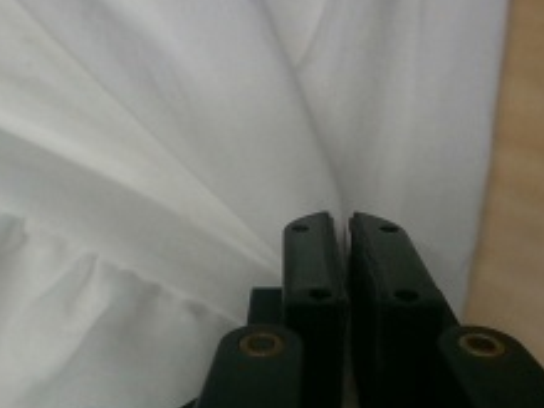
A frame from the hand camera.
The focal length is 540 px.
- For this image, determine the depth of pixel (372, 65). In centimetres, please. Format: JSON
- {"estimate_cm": 14.3}
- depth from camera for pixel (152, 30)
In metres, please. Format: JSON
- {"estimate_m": 0.159}
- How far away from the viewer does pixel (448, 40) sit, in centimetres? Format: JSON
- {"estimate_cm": 13.9}
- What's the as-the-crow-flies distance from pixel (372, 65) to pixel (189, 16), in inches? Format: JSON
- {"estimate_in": 2.2}
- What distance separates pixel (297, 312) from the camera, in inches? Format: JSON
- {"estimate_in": 3.0}
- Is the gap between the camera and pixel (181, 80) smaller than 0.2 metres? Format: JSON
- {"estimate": true}
